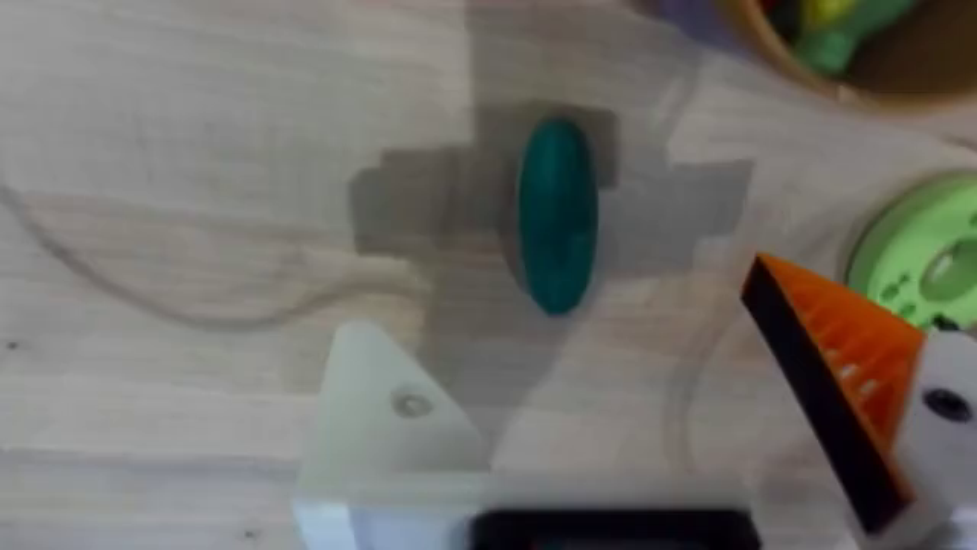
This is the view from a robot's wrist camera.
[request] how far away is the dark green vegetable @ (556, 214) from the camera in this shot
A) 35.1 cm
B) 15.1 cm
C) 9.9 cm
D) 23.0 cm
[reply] D)
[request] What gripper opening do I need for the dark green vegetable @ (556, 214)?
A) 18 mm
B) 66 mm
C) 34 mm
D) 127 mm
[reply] C)
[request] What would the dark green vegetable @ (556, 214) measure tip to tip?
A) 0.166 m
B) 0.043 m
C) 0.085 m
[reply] C)
